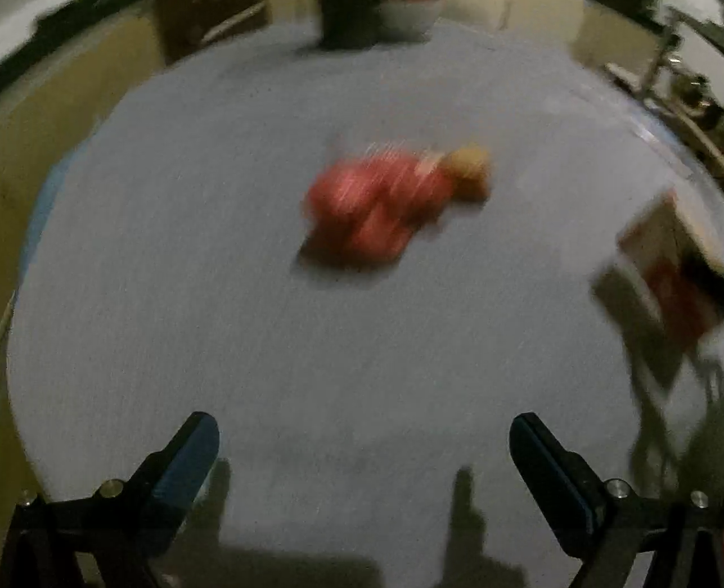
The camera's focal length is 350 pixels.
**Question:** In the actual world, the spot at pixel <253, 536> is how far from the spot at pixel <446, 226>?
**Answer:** 20.6 cm.

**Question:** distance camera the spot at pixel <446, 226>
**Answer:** 21.4 cm.

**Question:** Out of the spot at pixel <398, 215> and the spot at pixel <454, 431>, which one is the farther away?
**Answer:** The spot at pixel <398, 215>.

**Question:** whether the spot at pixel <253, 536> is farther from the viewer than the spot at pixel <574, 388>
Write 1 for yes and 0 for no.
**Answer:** 0

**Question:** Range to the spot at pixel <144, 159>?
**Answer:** 26.4 cm.

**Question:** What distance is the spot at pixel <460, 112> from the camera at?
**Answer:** 29.4 cm.

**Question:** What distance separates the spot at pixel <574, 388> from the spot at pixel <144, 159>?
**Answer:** 38.5 cm.

